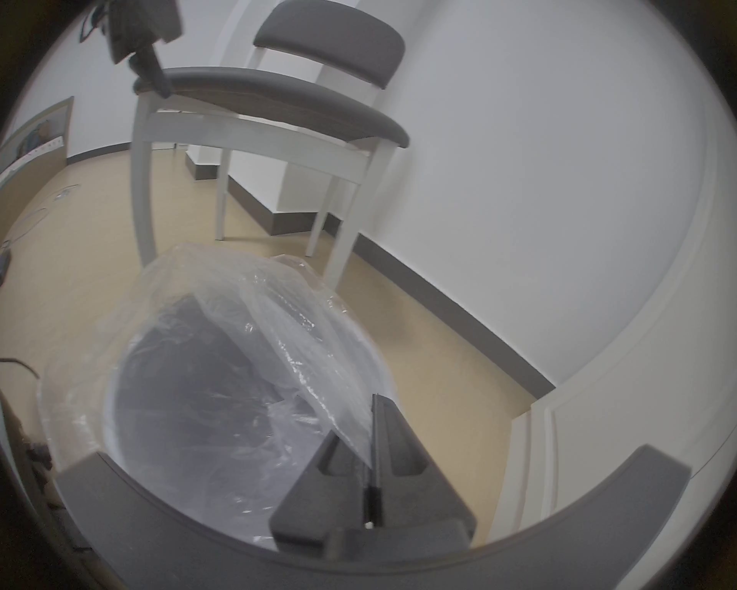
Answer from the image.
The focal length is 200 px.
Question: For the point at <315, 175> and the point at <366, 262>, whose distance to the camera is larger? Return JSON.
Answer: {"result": "point at <366, 262>"}

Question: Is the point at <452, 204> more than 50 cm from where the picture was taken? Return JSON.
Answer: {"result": true}

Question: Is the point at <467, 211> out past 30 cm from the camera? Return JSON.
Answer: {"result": true}

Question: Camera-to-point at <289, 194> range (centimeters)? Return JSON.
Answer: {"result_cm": 65.5}

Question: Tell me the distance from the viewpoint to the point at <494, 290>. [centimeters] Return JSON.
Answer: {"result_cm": 60.2}

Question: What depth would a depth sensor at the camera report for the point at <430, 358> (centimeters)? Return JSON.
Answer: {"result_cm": 56.5}

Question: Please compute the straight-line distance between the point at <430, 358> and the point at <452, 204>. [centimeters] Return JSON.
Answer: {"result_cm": 49.9}

